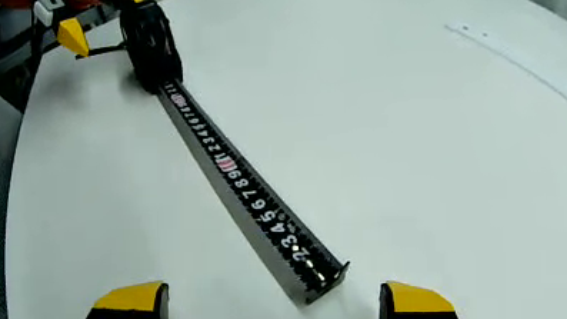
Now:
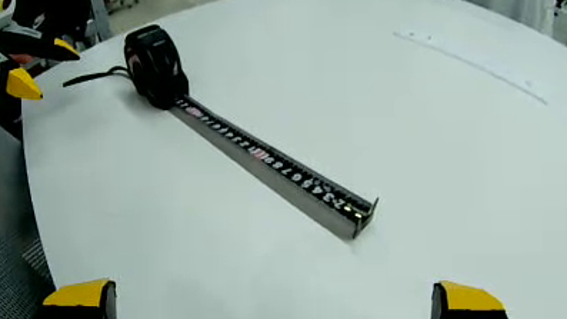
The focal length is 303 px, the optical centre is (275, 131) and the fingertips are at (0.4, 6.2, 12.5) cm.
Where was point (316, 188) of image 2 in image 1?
[278, 224]
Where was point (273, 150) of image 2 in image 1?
[243, 162]
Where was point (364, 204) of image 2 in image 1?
[332, 262]
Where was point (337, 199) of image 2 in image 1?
[300, 247]
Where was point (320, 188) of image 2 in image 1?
[283, 225]
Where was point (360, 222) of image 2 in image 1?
[322, 286]
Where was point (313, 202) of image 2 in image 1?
[269, 244]
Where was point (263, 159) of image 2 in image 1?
[227, 172]
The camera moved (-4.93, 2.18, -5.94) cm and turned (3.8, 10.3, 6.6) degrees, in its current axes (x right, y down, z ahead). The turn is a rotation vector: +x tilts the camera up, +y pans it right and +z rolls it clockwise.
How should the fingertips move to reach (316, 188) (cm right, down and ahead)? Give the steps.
Same point in image 1: (278, 224)
Lens distortion: small
With the camera's turn undone = (278, 224) rotated by (-3.8, -10.3, -6.6) degrees = (235, 250)
Shift in x = 235 - 316 = -81 px
Pixels from centre = 235 - 275 = -40 px
Depth = (focal length * move right - pixels from centre * move ahead) / shift = (303 * (-4.93) - (-40) * (-5.94)) / (-81) = (-1493.79 - 237.6) / (-81) = -1731.39 / (-81) = 21.4 cm
Right of the camera = (x - centre x) * depth / focal length = (316 - 275) * 21.4 / 303 = 2.9 cm
Down from the camera = (y - centre y) * depth / focal length = (188 - 131) * 21.4 / 303 = 4.0 cm
From the fingertips = (right, down, depth) - fingertips = (2.9, 4.0, 21.4) - (0.4, 6.2, 12.5) = (2.5, -2.2, 8.9) cm
Between the fingers? no
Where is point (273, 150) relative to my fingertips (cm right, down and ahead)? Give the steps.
Same point in image 1: (243, 162)
Lens distortion: small
With the camera's turn undone = (243, 162) rotated by (-3.8, -10.3, -6.6) degrees = (191, 191)
Shift in x = 191 - 273 = -82 px
Pixels from centre = 191 - 275 = -84 px
Depth = (focal length * move right - pixels from centre * move ahead) / shift = (303 * (-4.93) - (-84) * (-5.94)) / (-82) = (-1493.79 - 498.96) / (-82) = -1992.75 / (-82) = 24.3 cm
Right of the camera = (x - centre x) * depth / focal length = (273 - 275) * 24.3 / 303 = -0.2 cm
Down from the camera = (y - centre y) * depth / focal length = (150 - 131) * 24.3 / 303 = 1.5 cm
From the fingertips = (right, down, depth) - fingertips = (-0.2, 1.5, 24.3) - (0.4, 6.2, 12.5) = (-0.6, -4.7, 11.8) cm
Between the fingers? no
